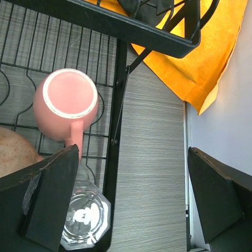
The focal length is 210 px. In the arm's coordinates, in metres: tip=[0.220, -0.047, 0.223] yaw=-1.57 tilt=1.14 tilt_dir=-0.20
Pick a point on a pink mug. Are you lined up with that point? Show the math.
Pink mug: at (65, 105)
Where the gripper would land if lowered straight down: (84, 162)
Offset right in the picture ≈ -0.043 m
Offset up in the picture ≈ 0.054 m
Picture right, in the arm's axes = (cos(yaw), sin(yaw)) = (cos(-1.57), sin(-1.57)) = (0.001, -1.000)
Picture up, in the arm's axes = (-sin(yaw), cos(yaw)) = (1.000, 0.001)
Move = offset right · picture right + offset up · picture up = -0.043 · (0.001, -1.000) + 0.054 · (1.000, 0.001) = (0.054, 0.043) m
New position = tip + move = (0.220, -0.047) + (0.054, 0.043) = (0.274, -0.004) m
Distance to move = √(0.054² + 0.043²) = 0.069 m
Lined up (within 0.02 m)? 0.069 ≥ 0.02, so no
